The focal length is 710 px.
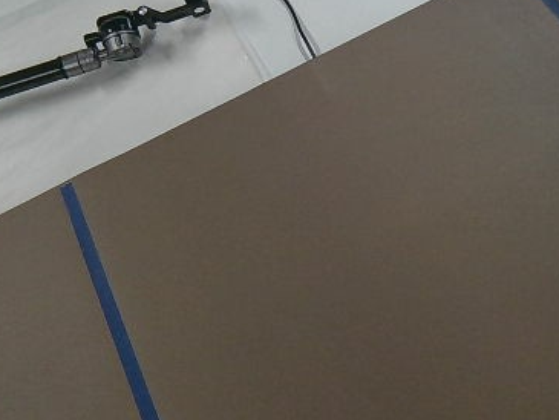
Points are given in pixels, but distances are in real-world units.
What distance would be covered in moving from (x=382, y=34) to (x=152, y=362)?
302mm

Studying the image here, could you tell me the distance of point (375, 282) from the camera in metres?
0.48

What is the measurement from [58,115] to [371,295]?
395 millimetres

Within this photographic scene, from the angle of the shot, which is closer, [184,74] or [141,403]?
[141,403]

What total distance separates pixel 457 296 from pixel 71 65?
436 millimetres

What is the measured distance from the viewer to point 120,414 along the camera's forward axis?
1.555 ft

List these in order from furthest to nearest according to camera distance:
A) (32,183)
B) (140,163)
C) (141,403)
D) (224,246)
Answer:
1. (32,183)
2. (140,163)
3. (224,246)
4. (141,403)

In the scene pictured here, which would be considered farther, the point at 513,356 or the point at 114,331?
the point at 114,331

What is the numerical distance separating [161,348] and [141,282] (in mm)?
50

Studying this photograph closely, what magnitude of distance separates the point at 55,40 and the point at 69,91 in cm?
7.2

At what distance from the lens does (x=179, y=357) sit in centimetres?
48.3

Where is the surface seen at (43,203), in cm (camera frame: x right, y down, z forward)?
(-17.8, -0.6, 55.2)

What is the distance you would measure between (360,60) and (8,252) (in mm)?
301

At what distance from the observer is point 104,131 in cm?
69.6

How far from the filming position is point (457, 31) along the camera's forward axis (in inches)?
21.59

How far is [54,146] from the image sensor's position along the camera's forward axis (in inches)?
27.48

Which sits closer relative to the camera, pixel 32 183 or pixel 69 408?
pixel 69 408

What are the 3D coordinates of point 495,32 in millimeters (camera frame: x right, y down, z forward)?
(169, -138, 541)

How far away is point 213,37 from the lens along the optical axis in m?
0.72

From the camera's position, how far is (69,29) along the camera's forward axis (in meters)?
0.76

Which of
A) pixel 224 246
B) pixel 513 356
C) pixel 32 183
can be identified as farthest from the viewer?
pixel 32 183

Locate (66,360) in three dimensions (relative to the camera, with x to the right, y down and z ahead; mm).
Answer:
(-142, 100, 496)

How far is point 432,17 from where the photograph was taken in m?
0.56
